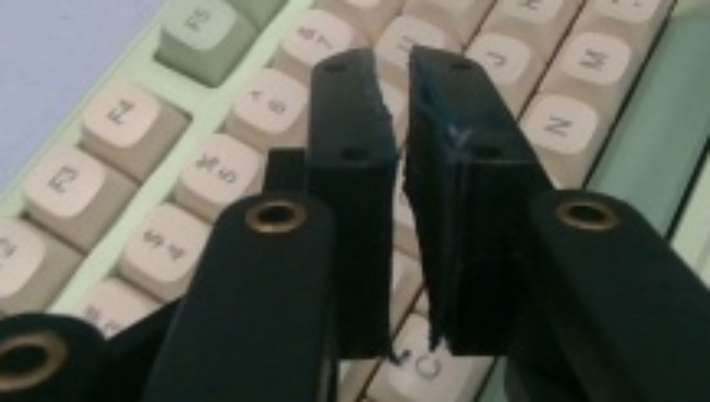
the point at (158, 4) distance from viewpoint = 0.22 m
the point at (656, 60) range from camera = 0.16 m
depth diff the point at (132, 142) - the point at (498, 253) = 0.08 m
estimated depth of the point at (567, 76) = 0.15 m
